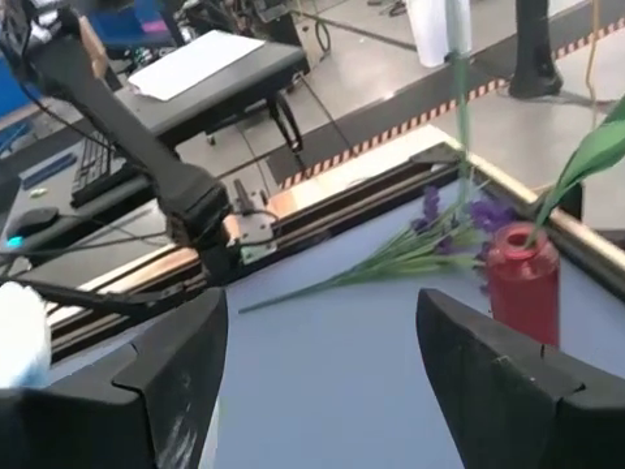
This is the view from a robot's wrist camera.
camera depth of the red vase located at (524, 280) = 1.0 feet
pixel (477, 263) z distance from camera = 1.5 feet
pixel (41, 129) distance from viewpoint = 8.9 feet
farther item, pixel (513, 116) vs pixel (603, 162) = pixel (513, 116)
